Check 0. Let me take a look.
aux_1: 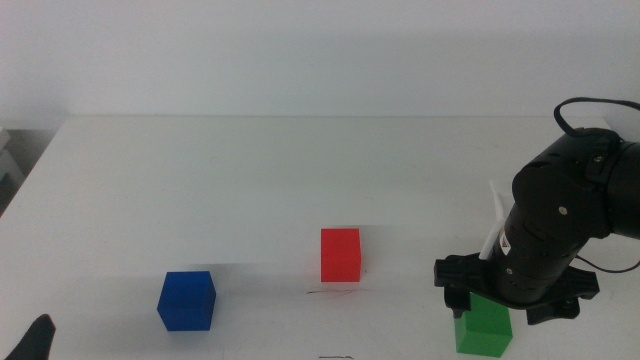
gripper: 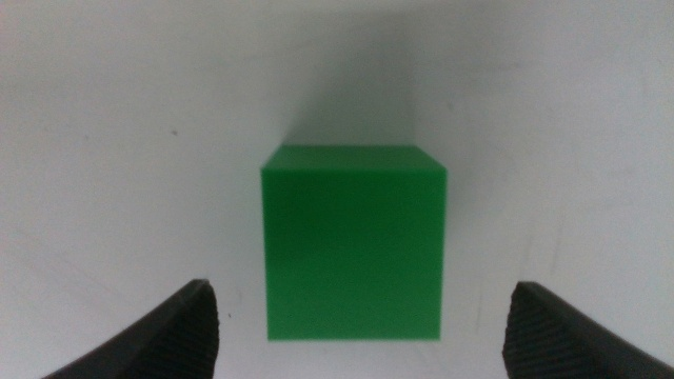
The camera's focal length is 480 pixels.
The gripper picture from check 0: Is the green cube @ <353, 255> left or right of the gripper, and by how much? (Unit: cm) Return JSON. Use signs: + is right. {"right_cm": -0.2}
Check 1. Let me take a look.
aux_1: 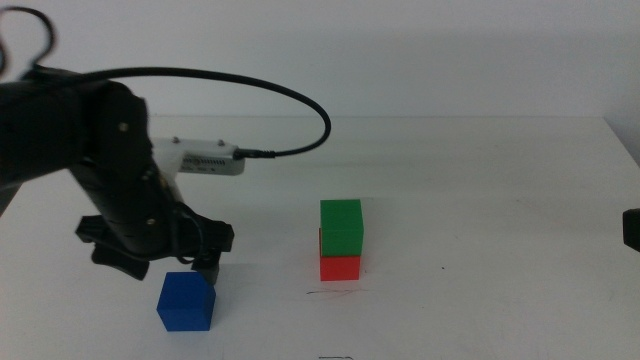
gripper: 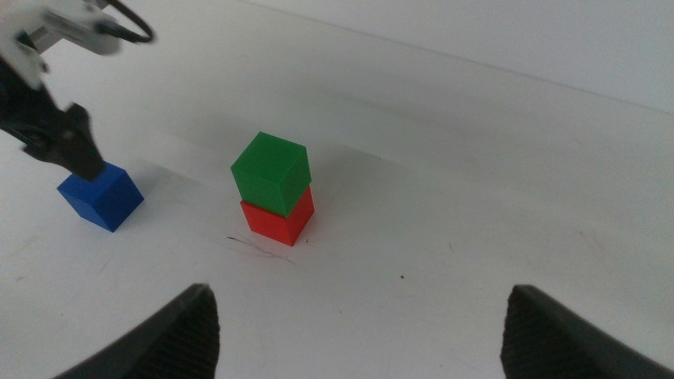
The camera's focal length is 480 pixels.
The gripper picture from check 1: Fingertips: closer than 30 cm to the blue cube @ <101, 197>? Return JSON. {"answer": false}
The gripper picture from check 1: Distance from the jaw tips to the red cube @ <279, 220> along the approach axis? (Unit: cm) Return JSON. {"answer_cm": 31.2}
